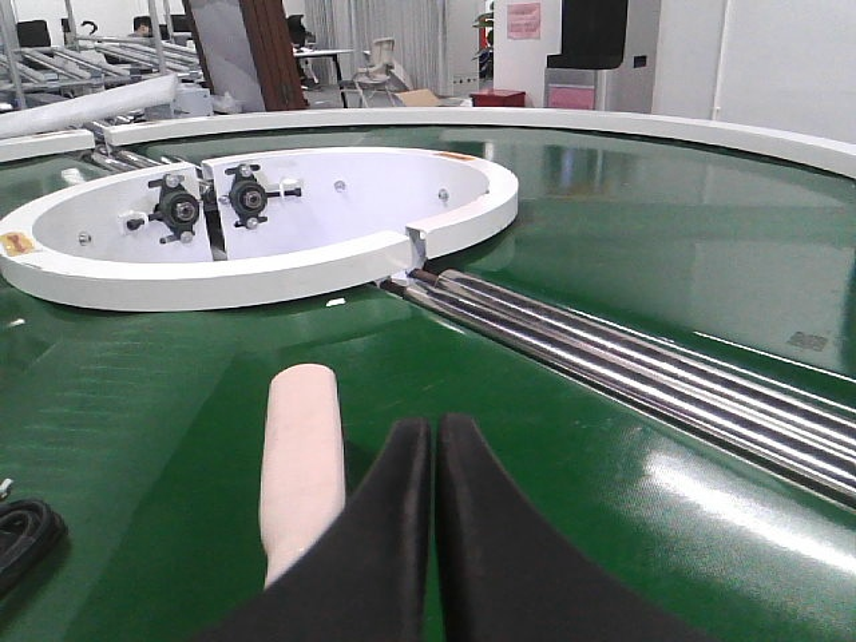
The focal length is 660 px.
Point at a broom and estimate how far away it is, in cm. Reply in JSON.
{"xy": [301, 454], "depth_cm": 30.9}
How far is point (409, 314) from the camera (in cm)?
58.9
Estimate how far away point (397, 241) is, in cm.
65.8
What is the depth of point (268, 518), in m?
0.28
